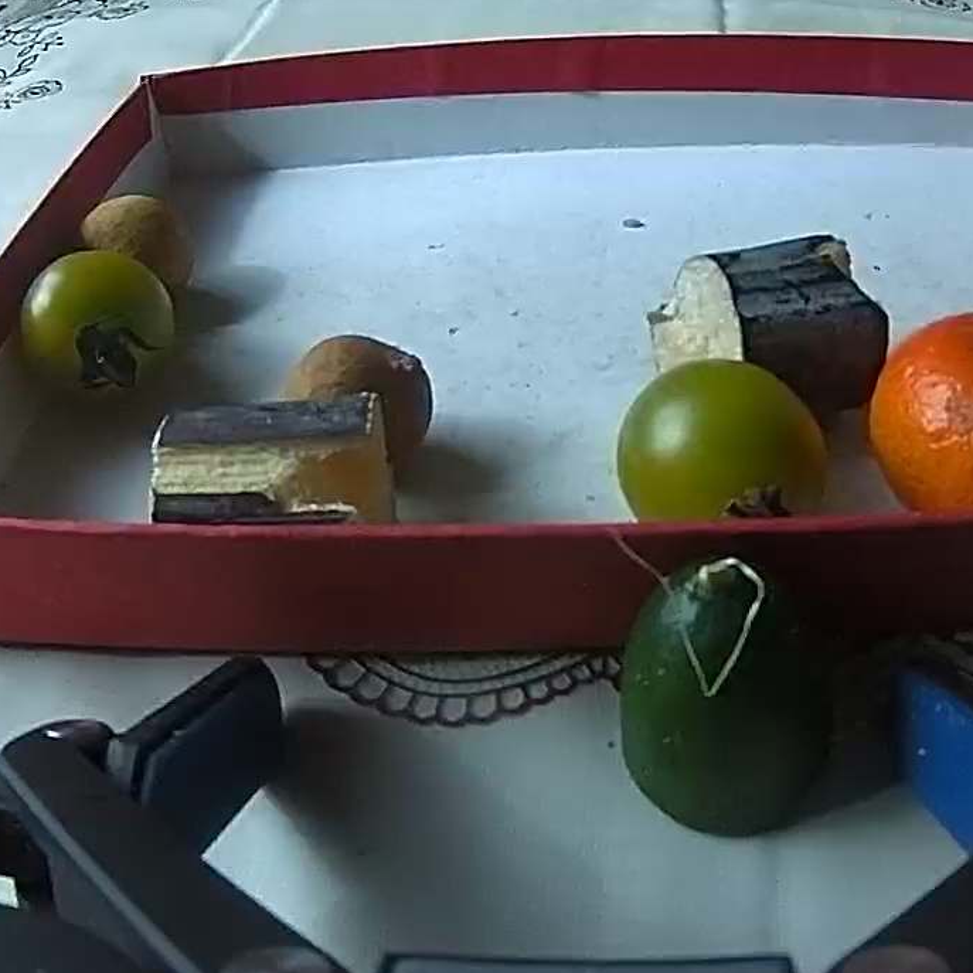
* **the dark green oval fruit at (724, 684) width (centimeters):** 2.7
